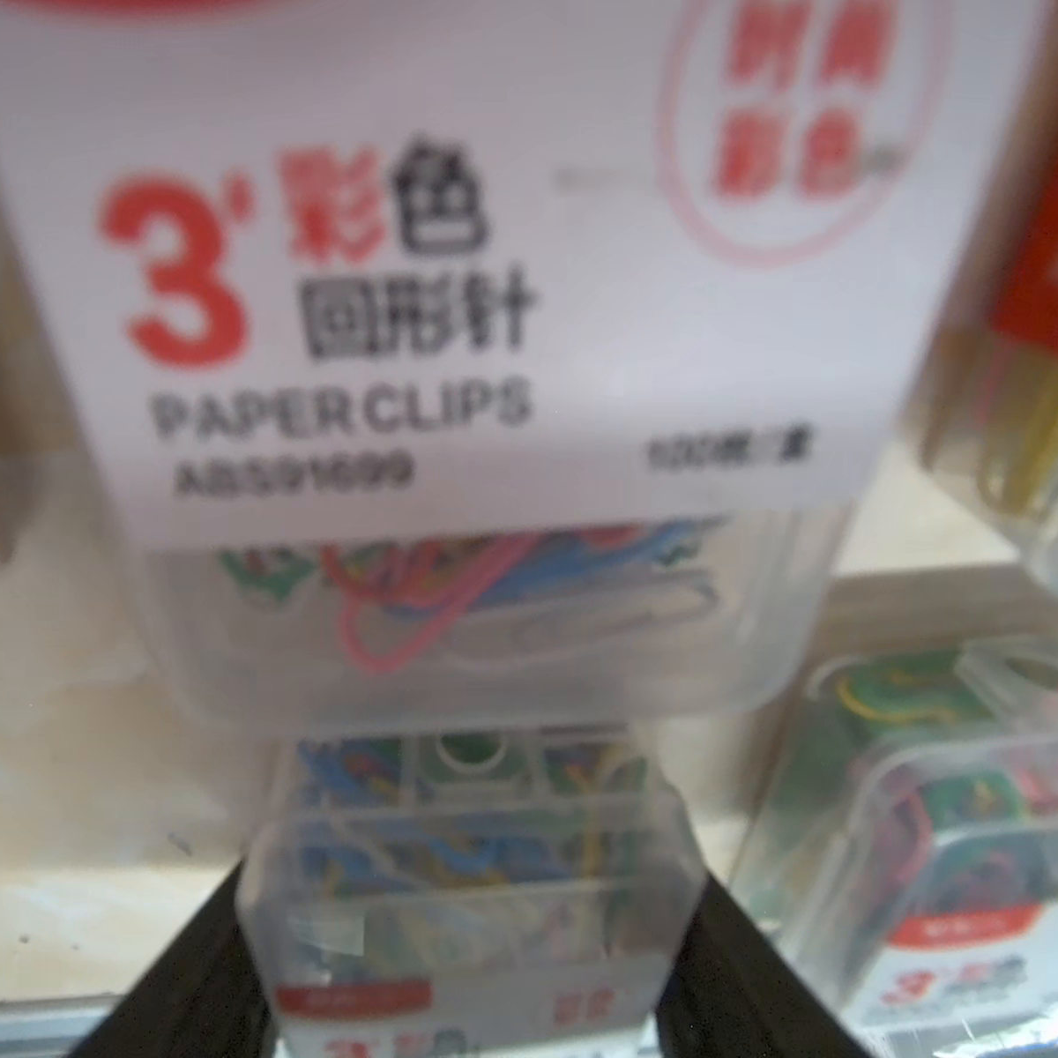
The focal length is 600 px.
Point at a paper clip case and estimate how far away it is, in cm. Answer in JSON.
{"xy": [1027, 813], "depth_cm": 7.0}
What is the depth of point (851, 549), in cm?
7.4
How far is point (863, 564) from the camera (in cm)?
7.6
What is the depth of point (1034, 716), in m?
0.071
